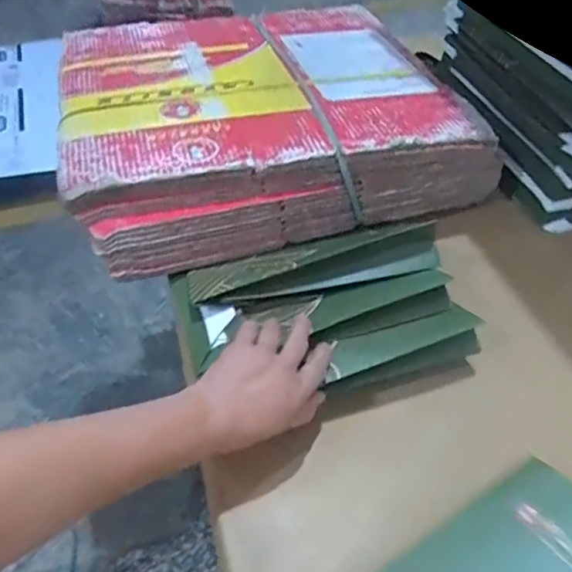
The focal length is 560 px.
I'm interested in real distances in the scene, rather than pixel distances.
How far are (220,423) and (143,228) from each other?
25.6 cm

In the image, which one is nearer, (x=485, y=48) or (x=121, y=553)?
(x=485, y=48)

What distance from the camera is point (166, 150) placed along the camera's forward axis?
612 millimetres

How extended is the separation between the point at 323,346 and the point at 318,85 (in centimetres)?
37.4

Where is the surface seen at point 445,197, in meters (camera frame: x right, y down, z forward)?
(0.199, -0.111, 0.702)

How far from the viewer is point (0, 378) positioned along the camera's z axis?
4.635 feet

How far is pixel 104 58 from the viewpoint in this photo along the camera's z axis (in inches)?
30.65

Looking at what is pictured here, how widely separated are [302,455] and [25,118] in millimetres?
1827

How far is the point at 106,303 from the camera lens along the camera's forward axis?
4.933 feet

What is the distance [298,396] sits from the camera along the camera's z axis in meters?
0.462

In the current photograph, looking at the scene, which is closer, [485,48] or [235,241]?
[235,241]

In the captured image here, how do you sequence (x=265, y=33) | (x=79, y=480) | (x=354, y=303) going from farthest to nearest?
(x=265, y=33) → (x=354, y=303) → (x=79, y=480)

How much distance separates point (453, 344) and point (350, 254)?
13.9 centimetres

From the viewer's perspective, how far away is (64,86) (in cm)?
73.2

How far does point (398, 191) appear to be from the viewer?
669mm

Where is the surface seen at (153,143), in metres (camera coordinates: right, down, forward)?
(-0.148, -0.160, 0.624)

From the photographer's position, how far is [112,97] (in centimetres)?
68.6

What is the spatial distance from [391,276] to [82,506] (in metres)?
0.362

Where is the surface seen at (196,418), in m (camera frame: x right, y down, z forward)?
(-0.067, 0.098, 0.417)

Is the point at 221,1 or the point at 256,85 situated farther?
the point at 221,1

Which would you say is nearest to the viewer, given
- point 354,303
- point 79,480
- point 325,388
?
point 79,480

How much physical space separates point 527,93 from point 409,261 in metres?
0.276

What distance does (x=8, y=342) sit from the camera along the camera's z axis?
1.432 metres
